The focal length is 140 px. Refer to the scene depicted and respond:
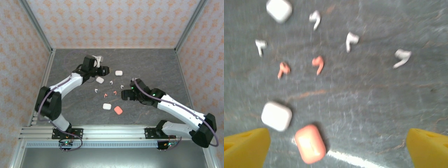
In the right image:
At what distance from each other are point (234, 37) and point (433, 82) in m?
0.436

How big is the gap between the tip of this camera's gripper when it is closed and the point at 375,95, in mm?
153

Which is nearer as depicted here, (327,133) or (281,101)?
(327,133)

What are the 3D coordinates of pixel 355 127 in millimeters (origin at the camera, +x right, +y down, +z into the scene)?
(31, 76, 232)

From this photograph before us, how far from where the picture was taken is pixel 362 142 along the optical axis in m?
0.226

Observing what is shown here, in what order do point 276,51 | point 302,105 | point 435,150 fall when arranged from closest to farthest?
point 435,150, point 302,105, point 276,51

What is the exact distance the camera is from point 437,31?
0.724 ft

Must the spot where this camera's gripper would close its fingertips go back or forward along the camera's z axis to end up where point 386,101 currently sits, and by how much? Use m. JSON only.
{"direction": "forward", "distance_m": 0.132}

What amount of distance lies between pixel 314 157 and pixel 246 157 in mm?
172

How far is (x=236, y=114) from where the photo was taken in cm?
30.0

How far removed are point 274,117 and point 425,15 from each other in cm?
31.9

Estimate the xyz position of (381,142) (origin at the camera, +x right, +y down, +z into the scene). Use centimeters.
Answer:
(7.1, 9.6, 21.9)

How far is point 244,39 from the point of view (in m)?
0.325

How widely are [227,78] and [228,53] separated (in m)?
0.063

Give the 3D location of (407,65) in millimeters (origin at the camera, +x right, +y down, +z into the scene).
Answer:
(116, -28, 225)

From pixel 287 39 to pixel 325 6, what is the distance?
10.6cm

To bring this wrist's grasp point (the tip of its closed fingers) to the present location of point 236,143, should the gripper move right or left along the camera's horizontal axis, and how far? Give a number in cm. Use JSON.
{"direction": "left", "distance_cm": 5.2}

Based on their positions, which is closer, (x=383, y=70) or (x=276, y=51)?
(x=383, y=70)

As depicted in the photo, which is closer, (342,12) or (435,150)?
(435,150)

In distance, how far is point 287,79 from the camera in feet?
0.917

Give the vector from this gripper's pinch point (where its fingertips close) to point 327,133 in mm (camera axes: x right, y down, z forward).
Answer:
(-19, 56, 150)

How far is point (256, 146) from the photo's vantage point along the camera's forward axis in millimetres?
80

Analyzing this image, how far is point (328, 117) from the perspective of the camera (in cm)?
24.6

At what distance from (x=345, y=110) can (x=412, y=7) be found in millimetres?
214

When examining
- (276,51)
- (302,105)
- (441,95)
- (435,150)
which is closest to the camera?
(435,150)

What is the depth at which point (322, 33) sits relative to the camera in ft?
0.900

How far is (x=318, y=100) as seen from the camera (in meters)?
0.256
